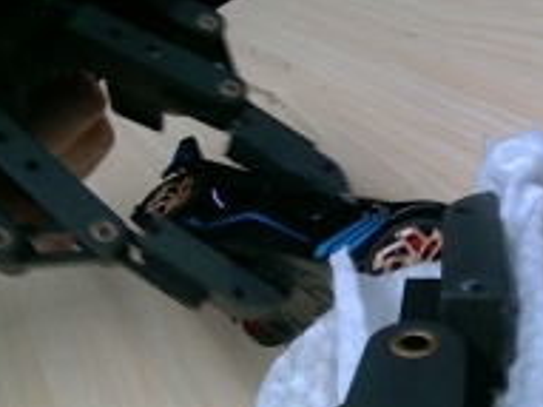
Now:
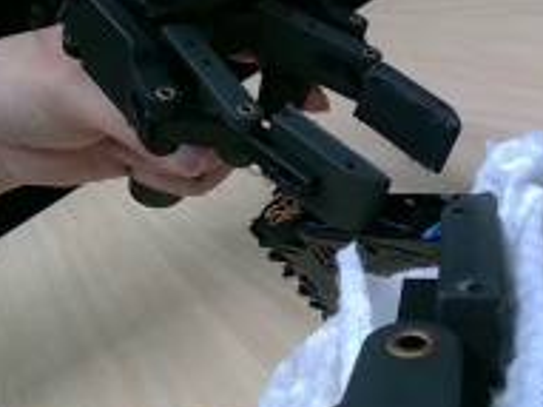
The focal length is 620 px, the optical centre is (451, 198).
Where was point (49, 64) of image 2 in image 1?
moved
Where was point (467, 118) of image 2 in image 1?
[495, 35]
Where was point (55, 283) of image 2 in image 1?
hidden
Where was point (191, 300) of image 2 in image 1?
hidden
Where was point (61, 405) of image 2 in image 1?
[47, 334]
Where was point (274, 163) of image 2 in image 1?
moved
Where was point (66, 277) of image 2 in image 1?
hidden
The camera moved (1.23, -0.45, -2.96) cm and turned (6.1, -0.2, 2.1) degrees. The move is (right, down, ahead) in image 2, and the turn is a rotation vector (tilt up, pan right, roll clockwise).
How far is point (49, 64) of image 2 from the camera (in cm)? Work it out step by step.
Same point in image 1: it moved, so can't triangulate
Estimated depth ≈ 21.6 cm
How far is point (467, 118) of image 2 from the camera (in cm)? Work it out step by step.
Same point in image 1: (495, 35)
Lens distortion: small
With the camera's turn undone = (495, 35) rotated by (-6.1, 0.2, -2.1) degrees = (492, 102)
Shift in x = 492 - 467 = 25 px
Pixels from centre = 492 - 451 = 41 px
Depth = (focal length · move right - pixels from centre · move ahead) / shift = (620 · 1.23 - 41 · (-2.96)) / 25 = (762.6 - (-121.36)) / 25 = 883.96 / 25 = 35.4 cm
